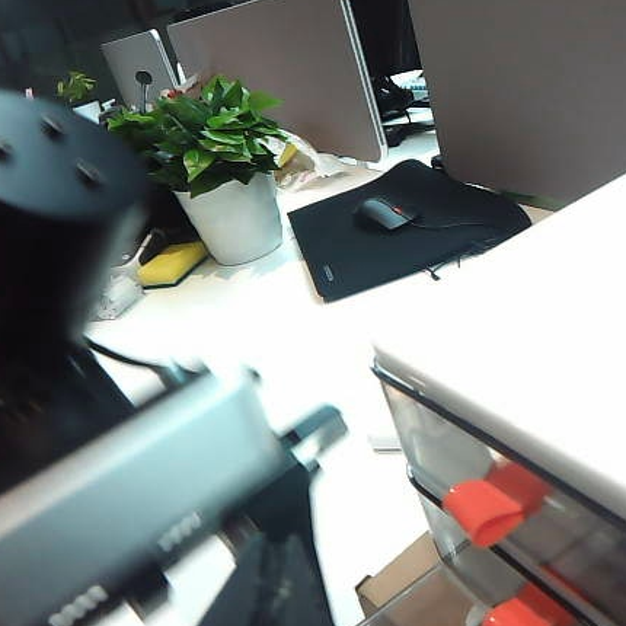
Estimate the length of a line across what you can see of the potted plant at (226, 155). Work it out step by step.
Actual span ≈ 23.5 cm
Endpoints: (176, 93), (280, 221)
Apparent span = √((280 - 176)² + (221 - 93)²) = 165 px
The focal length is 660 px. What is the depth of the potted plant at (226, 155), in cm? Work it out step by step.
Distance from the camera = focal length × actual span / apparent span = 660 × 23.5 / 165 = 94.0 cm
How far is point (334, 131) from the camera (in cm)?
131.3
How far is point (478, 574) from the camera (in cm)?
23.2
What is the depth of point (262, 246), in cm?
101.2
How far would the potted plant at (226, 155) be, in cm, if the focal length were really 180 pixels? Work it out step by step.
Distance from the camera = focal length × actual span / apparent span = 180 × 23.5 / 165 = 25.6 cm
